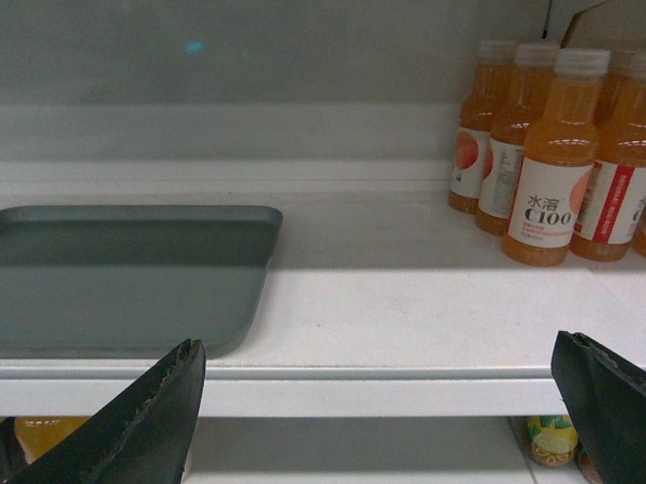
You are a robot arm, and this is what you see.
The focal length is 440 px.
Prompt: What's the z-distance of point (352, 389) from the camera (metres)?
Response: Approx. 0.308 m.

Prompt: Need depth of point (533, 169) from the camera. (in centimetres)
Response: Approx. 40.3 cm.

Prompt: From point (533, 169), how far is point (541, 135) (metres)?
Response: Approx. 0.032 m.

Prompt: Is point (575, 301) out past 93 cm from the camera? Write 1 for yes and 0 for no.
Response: 0

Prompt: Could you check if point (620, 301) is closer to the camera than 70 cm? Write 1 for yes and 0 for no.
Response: 1

